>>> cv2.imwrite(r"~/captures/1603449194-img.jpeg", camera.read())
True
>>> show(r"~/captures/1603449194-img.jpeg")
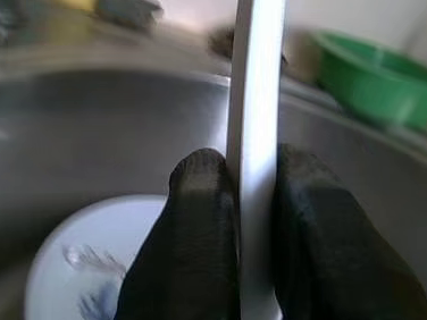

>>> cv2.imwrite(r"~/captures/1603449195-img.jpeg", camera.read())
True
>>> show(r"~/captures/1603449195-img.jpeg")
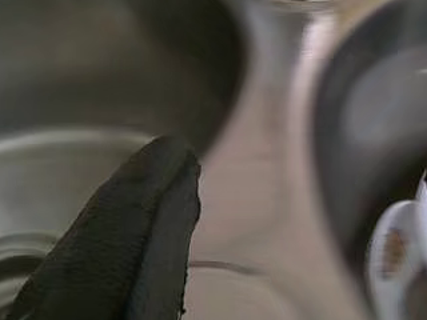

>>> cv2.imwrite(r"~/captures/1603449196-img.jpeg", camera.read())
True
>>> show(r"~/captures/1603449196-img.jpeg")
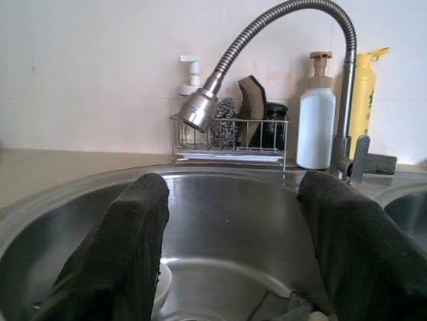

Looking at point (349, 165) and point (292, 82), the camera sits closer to point (349, 165).
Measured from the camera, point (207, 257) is 529 millimeters away.
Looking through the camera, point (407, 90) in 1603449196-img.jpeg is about 526 millimeters away.
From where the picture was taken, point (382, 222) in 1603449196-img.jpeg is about 66 millimeters away.
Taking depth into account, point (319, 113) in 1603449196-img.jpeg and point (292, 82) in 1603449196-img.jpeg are 88 millimeters apart.
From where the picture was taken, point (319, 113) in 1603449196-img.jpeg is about 497 millimeters away.
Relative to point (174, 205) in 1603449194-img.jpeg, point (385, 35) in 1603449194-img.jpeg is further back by 406 millimeters.
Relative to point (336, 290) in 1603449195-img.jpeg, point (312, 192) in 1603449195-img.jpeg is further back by 33 millimeters.
